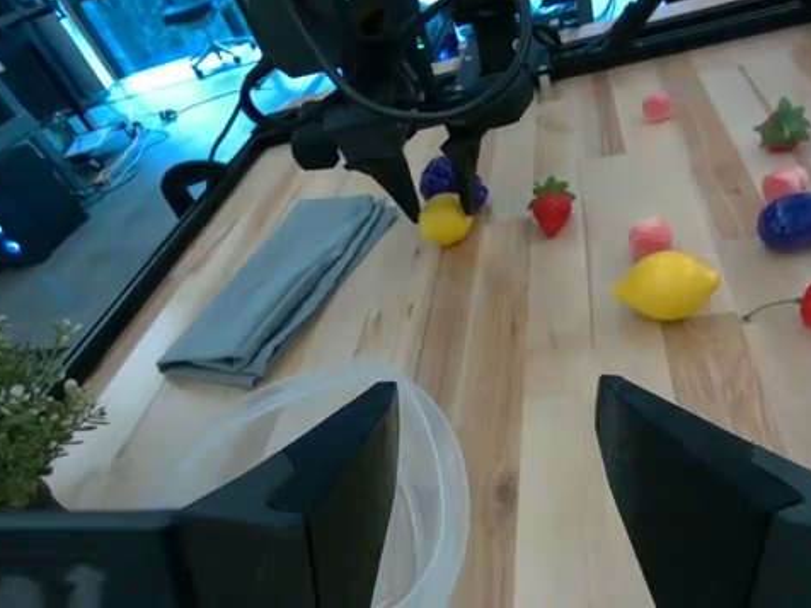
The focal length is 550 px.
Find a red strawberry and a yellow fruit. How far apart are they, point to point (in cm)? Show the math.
Red strawberry: at (552, 198), depth ≈ 45.0 cm
Yellow fruit: at (667, 286), depth ≈ 33.8 cm
Difference across the image ≈ 9.0 cm
Depth difference = 45.0 - 33.8 = 11.2 cm
Distance = √(difference across the image² + depth difference²) = √(9.0² + 11.2²) = 14.4 cm
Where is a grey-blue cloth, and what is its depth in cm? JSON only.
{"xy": [224, 353], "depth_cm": 42.4}
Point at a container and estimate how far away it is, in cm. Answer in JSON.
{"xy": [292, 404], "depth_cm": 40.1}
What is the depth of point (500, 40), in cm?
43.0
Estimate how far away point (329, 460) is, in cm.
7.1
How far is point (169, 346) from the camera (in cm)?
46.6
